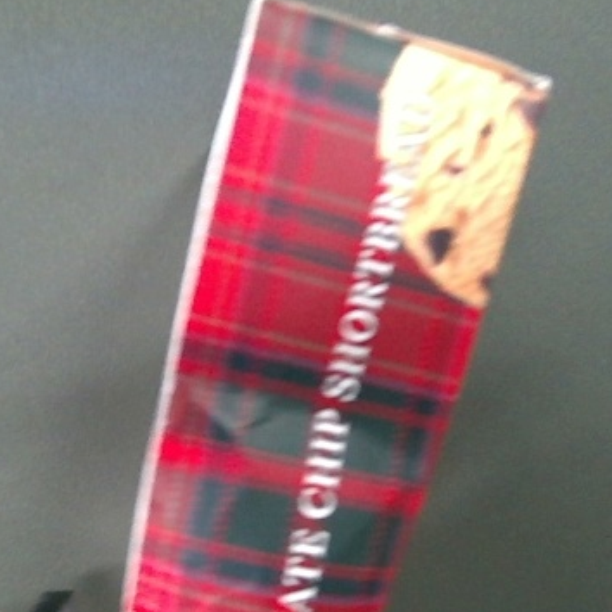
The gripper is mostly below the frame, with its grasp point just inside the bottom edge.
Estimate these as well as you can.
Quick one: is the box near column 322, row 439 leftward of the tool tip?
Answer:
No.
